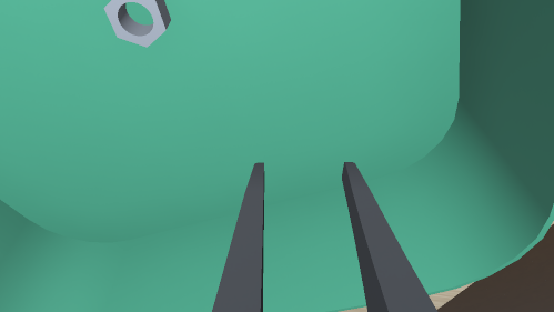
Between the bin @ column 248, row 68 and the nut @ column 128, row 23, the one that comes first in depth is the nut.
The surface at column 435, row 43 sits 14.7 centimetres from the camera.
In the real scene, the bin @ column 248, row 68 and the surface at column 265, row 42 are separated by 1.4 centimetres, point to point.
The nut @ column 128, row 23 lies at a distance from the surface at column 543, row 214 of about 16.6 centimetres.
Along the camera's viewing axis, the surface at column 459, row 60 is 15.3 centimetres out.
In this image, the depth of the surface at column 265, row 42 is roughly 14.3 centimetres.
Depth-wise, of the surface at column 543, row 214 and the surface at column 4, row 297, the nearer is the surface at column 543, row 214.
